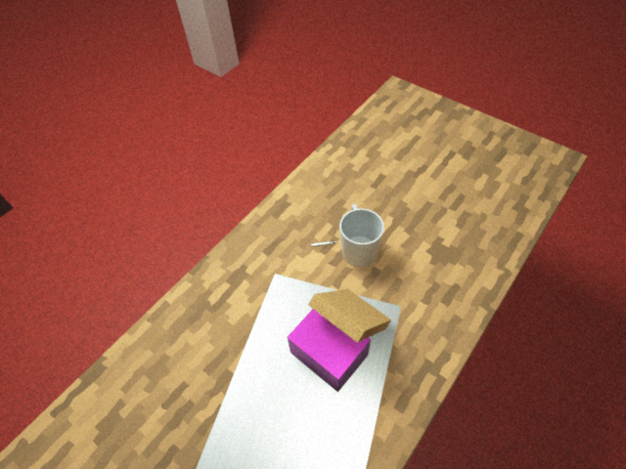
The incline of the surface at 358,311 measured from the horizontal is 52 degrees.
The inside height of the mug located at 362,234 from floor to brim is 8.3 cm.
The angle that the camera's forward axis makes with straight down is 35 degrees.
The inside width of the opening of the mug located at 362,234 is 7.7 cm.
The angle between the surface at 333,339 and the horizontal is 0 degrees.
